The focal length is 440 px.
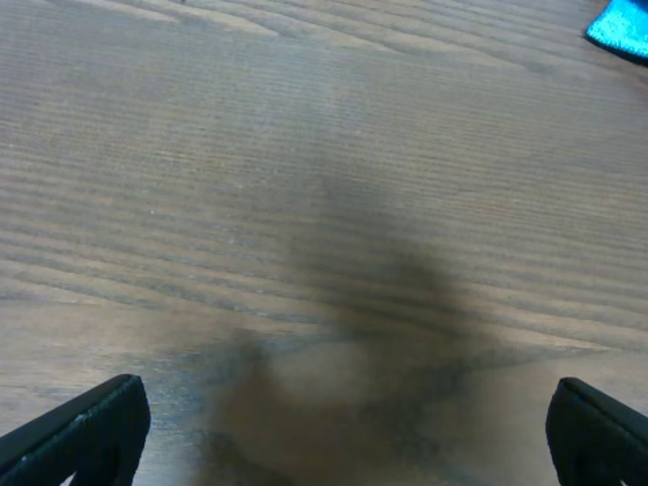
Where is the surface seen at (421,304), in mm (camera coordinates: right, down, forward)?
(44, 27, 195)

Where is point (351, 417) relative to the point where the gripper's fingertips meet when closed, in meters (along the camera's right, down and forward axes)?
(0.007, 0.034, 0.075)

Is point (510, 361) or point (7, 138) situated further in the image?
point (7, 138)

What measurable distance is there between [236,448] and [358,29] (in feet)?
0.82

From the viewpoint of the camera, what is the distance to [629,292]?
205 mm

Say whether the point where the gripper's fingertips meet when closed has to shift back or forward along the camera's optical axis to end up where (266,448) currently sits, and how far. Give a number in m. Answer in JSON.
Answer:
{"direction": "forward", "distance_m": 0.068}

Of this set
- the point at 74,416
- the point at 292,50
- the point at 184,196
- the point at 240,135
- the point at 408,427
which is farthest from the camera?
the point at 292,50

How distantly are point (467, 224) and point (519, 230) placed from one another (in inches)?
1.06

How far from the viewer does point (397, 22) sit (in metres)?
0.29

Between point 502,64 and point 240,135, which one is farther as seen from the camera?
point 502,64

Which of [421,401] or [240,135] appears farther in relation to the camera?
[240,135]

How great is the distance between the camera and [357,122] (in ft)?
0.80

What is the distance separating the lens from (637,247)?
0.22 meters

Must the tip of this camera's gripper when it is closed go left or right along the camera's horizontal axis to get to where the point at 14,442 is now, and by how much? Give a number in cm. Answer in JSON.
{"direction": "left", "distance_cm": 4.9}

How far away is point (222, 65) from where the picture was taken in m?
0.26

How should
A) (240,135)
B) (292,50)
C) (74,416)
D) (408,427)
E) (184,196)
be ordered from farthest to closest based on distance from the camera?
1. (292,50)
2. (240,135)
3. (184,196)
4. (408,427)
5. (74,416)

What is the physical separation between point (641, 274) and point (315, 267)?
0.535 ft

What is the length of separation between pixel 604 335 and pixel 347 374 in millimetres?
120

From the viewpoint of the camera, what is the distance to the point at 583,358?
0.617ft

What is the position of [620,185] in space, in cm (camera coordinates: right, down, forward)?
(16.6, -3.2, 23.7)

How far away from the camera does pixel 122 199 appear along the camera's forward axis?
0.21 meters

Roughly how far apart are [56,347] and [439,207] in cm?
18.0

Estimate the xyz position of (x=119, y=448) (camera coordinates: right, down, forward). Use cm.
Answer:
(-4.0, 4.1, 8.8)

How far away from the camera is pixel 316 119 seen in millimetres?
242

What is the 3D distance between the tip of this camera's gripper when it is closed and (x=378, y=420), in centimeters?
8.5

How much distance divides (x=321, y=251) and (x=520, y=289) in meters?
0.10

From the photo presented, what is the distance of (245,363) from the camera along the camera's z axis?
178 mm
